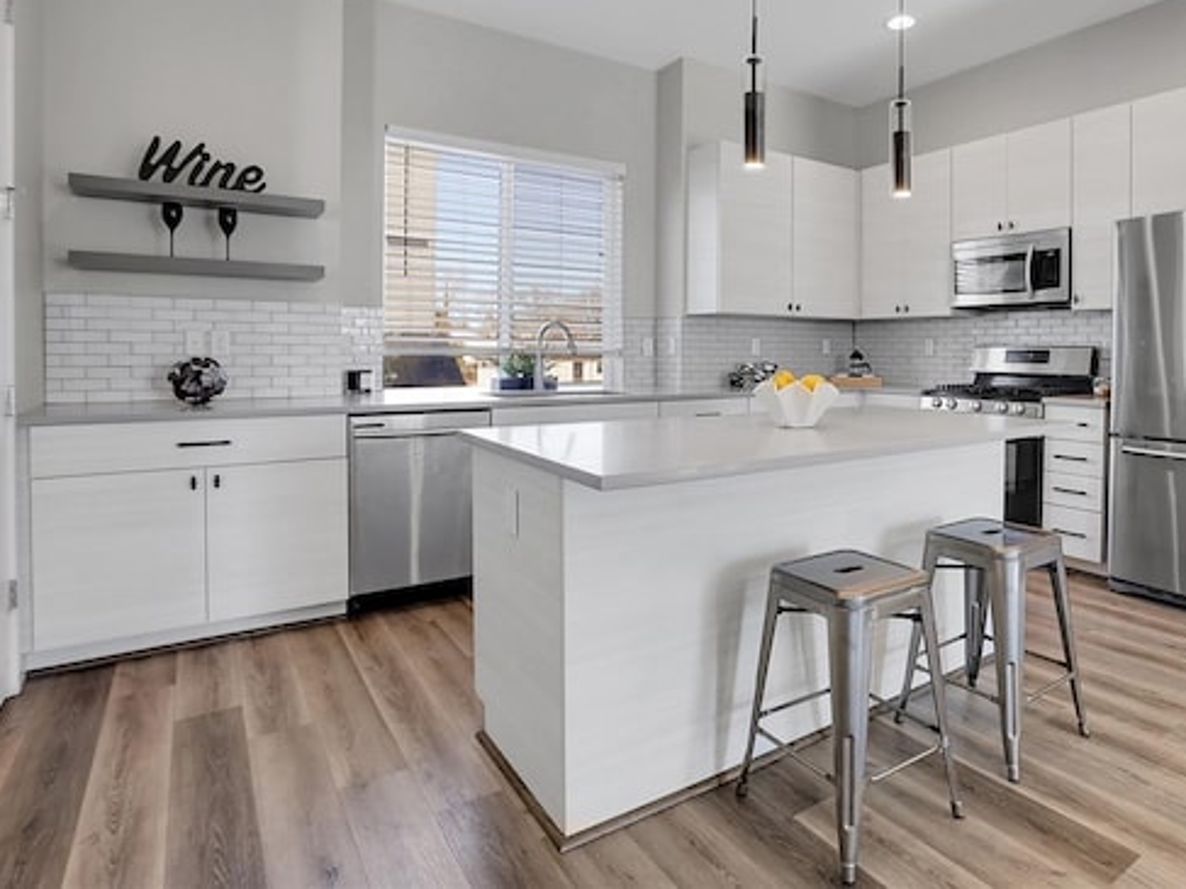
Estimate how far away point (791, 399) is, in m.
2.396
